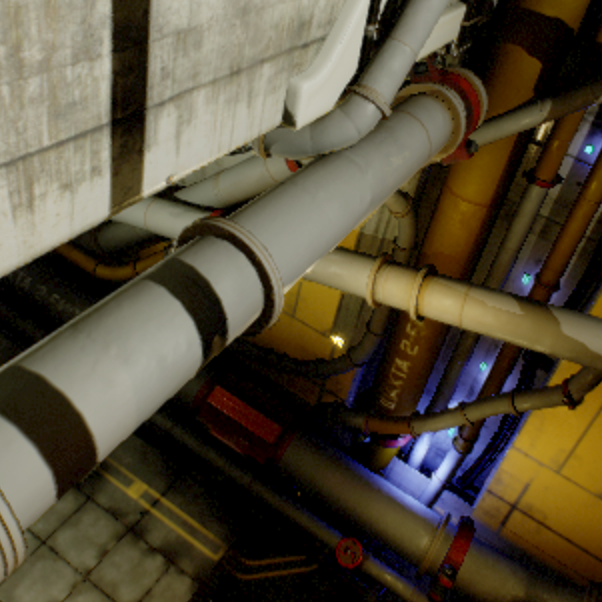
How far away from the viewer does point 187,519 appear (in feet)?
32.0

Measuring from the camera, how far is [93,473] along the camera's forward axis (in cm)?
1002

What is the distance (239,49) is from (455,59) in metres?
4.29

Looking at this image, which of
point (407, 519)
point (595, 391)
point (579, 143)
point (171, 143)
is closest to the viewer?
point (171, 143)

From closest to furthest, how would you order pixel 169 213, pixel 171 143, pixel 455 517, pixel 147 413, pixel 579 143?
1. pixel 147 413
2. pixel 171 143
3. pixel 579 143
4. pixel 169 213
5. pixel 455 517

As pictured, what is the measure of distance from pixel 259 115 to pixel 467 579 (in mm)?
7682

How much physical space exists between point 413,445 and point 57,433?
333 inches

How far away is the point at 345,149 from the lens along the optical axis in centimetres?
392

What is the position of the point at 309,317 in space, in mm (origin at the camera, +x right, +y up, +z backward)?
(160, -171, -9866)

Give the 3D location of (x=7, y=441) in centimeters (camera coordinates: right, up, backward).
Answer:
(-92, -42, -223)

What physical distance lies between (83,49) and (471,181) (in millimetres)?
5392

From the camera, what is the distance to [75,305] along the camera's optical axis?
36.8ft

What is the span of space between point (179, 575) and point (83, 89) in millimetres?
8170

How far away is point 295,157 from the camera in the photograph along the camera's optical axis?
12.9 feet

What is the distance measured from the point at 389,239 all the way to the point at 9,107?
6529 mm

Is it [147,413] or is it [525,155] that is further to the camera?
[525,155]

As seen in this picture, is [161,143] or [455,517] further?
[455,517]

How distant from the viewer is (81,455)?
2418mm

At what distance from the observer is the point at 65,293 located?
11.3 meters

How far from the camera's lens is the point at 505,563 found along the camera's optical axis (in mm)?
8987

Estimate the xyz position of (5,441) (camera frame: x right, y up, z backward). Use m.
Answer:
(-0.93, -0.42, -2.23)

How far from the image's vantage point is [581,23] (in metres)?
5.96
